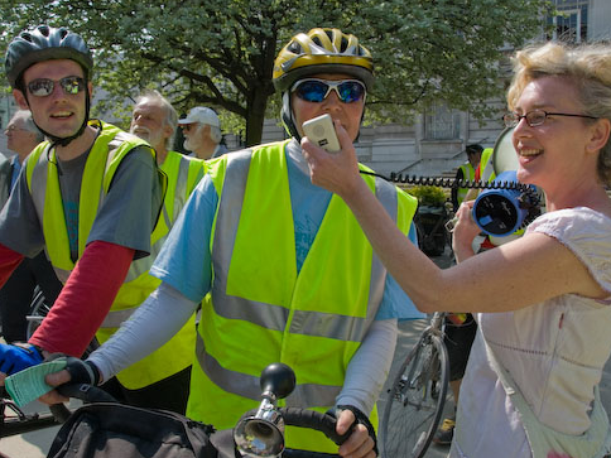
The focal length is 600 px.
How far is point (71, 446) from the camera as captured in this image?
1.25 metres

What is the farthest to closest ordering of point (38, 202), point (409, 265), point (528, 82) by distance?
point (38, 202) > point (528, 82) > point (409, 265)

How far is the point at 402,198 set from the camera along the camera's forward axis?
195cm

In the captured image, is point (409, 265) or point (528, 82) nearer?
point (409, 265)

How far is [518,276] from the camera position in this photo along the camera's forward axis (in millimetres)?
1480

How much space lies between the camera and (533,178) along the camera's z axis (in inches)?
66.9

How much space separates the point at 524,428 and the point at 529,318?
0.30 meters

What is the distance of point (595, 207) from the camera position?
5.34 feet

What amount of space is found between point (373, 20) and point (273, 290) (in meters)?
8.62

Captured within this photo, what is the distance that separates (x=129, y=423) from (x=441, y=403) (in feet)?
9.41

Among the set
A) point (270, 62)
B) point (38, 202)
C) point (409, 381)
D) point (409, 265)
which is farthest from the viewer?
point (270, 62)

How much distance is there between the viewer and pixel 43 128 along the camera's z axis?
220 cm

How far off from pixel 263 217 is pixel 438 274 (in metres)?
0.59

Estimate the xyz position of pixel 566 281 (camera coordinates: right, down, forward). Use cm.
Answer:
(65, 13, 150)

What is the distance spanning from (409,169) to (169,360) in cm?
2416

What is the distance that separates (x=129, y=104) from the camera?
45.5 ft

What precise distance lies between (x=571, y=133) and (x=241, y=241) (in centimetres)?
97

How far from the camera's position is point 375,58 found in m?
9.37

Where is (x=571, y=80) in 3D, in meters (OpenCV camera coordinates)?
(0.72, -0.41, 1.66)

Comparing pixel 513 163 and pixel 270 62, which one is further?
pixel 270 62

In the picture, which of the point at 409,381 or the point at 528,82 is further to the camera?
the point at 409,381

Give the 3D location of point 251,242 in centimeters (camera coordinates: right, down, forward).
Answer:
(-16, 4, 180)

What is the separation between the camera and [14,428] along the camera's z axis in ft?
6.92
